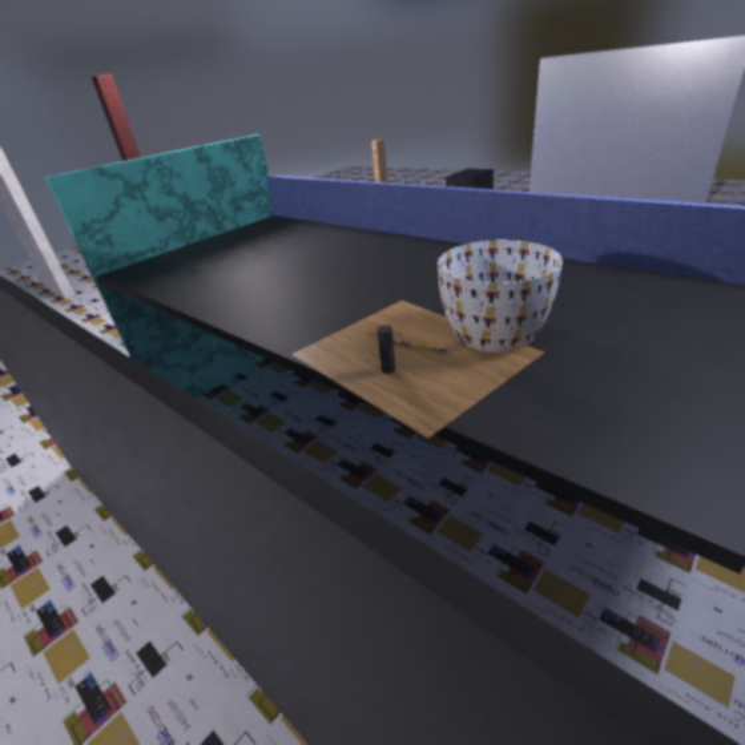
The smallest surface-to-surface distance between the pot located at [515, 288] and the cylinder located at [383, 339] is 5.0 in.
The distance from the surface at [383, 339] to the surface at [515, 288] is 9.5 in.
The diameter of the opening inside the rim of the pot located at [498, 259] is 8.7 in.
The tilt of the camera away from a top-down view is 57°.
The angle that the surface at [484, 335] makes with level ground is 73°.
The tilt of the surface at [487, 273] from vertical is 9°.
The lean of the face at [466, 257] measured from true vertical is 3°.
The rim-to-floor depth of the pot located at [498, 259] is 5.9 in.
